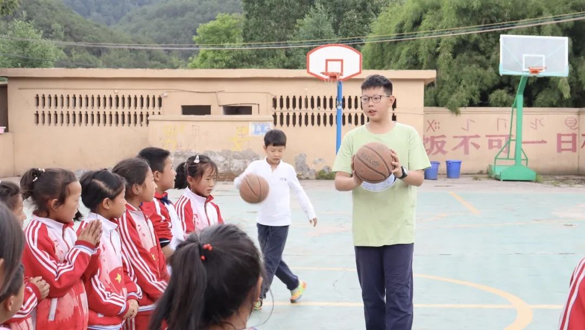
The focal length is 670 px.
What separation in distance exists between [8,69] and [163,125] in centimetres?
538

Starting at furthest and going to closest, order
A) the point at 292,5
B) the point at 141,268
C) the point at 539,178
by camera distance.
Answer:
the point at 292,5, the point at 539,178, the point at 141,268

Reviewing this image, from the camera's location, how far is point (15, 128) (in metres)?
21.2

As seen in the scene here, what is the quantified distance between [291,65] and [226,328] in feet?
114

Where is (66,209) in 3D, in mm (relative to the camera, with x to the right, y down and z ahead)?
(-1155, 229, 3420)

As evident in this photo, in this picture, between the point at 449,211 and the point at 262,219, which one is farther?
the point at 449,211

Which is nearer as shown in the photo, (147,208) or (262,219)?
(147,208)

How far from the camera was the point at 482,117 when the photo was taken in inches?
840

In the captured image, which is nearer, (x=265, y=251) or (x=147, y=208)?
(x=147, y=208)

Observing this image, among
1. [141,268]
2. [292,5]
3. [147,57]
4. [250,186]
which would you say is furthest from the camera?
[147,57]

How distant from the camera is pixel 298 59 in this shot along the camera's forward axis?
35.9 m

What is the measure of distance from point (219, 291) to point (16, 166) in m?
20.9

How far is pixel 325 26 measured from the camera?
35594mm

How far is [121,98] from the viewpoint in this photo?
2103 centimetres

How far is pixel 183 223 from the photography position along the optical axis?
4684 mm

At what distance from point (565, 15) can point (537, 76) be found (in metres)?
3.73

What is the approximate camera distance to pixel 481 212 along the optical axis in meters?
12.3

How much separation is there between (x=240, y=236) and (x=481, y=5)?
72.7ft

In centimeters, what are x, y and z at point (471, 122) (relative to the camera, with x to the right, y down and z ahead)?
(574, -135, 2142)

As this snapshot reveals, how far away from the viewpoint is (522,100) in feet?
63.5

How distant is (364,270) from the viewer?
4539 millimetres

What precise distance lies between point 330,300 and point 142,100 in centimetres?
1609

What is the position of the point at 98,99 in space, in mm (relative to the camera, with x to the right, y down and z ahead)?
(-6138, -2063, 21109)
